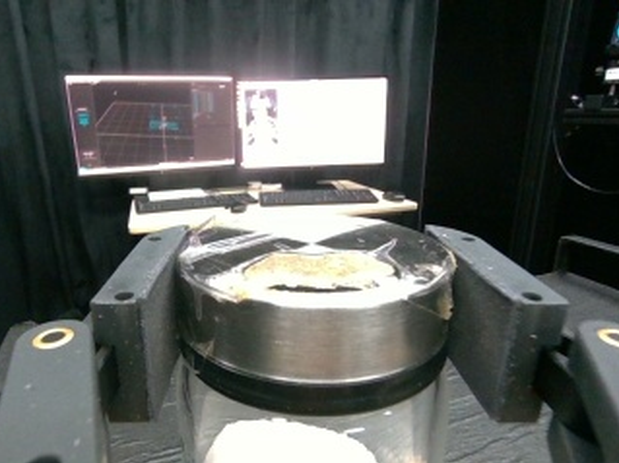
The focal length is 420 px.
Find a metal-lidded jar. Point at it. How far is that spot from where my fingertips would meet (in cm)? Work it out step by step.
Where the fingertips would meet: at (300, 260), depth ≈ 11.4 cm
Metal-lidded jar: at (313, 316), depth ≈ 6.8 cm
Forward = object depth - fingertip depth = 6.8 - 11.4 = -4.6 cm
Right of the fingertips ≈ -0.2 cm
Down from the fingertips ≈ 0.6 cm
Straight-line distance = sqrt(forward^2 + right^2 + down^2) = sqrt((-4.6)^2 + (-0.2)^2 + 0.6^2) = 4.6 cm
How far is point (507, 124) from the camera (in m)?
1.154
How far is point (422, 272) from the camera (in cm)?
7.9
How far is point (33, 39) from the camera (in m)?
1.599
